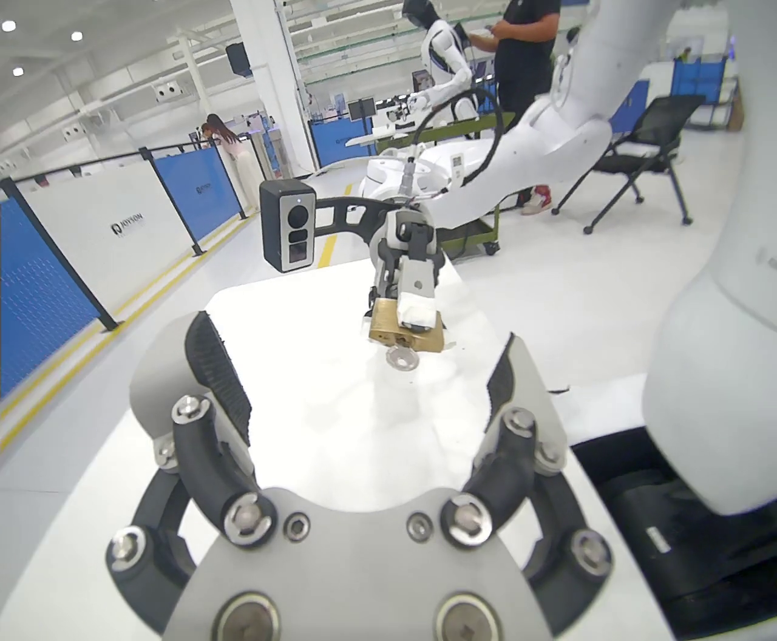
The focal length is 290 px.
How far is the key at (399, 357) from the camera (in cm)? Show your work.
True size ≈ 2.0 cm
Edges: (386, 355), (418, 362)
Size in pixels = sqrt((418 - 386)^2 + (362 - 355)^2) = 33 px
Distance = focal length * true size / size in pixels = 290 * 2.0 / 33 = 17.6 cm
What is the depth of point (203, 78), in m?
4.284
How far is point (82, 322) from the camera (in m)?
1.890
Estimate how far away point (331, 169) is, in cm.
539.3
